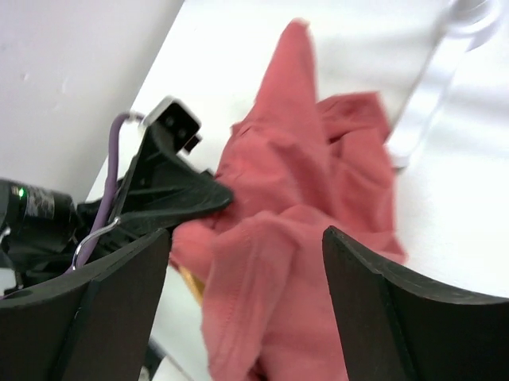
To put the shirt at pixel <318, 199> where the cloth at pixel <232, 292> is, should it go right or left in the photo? left
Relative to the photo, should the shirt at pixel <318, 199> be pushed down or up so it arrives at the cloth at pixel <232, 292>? down
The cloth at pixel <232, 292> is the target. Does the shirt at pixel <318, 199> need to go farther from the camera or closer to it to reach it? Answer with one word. closer
